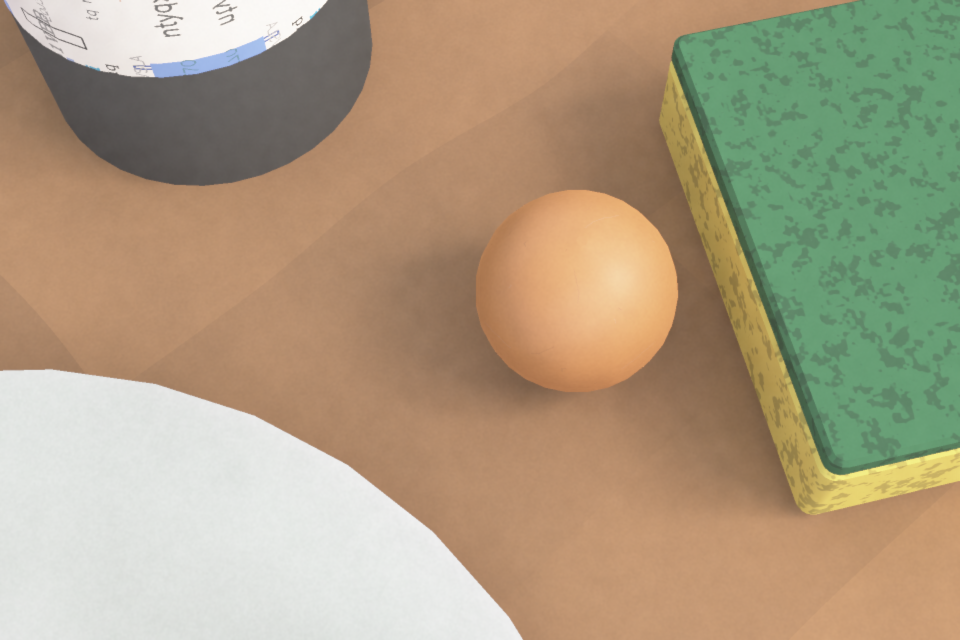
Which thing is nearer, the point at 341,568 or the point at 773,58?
the point at 341,568

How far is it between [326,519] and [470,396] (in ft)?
0.14

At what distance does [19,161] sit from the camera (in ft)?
0.97

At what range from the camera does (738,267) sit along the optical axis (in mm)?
261

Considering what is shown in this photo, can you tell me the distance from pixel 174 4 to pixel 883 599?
0.17m

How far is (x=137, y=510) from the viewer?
9.74 inches

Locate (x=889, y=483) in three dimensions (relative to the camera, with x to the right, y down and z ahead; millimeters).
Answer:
(78, 31, 248)

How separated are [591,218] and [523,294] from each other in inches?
0.75

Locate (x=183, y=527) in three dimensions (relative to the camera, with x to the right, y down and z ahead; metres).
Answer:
(-0.056, 0.039, 0.246)

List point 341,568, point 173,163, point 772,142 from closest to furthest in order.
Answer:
point 341,568 < point 772,142 < point 173,163

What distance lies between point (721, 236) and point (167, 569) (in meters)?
0.13

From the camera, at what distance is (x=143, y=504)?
24.8 centimetres

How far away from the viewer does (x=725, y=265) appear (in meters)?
0.27

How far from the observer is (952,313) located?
244mm

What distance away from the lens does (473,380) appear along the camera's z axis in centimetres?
27.2

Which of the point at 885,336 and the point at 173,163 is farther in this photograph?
the point at 173,163

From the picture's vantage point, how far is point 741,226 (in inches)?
10.00

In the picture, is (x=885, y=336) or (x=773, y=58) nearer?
(x=885, y=336)

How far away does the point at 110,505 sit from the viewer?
248mm

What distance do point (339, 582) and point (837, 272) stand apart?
0.11 meters

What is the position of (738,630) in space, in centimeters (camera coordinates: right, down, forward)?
(4.9, 5.9, 24.8)

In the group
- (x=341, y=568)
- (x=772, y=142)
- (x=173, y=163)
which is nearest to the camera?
(x=341, y=568)

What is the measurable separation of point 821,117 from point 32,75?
0.18 meters
